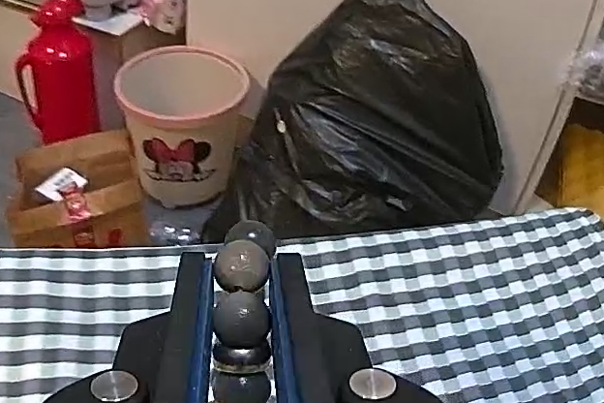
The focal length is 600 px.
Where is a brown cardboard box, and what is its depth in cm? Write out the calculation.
Position in the image: (105, 215)
Endpoints: (7, 205), (139, 185)
Span in the image = sqrt((139 - 7)^2 + (205 - 185)^2) = 134 px
Real span ≈ 18.8 cm
Depth = focal length * real span / span in the image = 600 * 18.8 / 134 = 84.2 cm
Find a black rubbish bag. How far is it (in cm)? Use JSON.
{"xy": [374, 132], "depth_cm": 85.2}
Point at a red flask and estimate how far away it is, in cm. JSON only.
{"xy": [62, 101], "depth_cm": 105.6}
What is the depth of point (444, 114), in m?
0.81
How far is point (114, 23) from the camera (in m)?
1.12
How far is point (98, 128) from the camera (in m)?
1.15
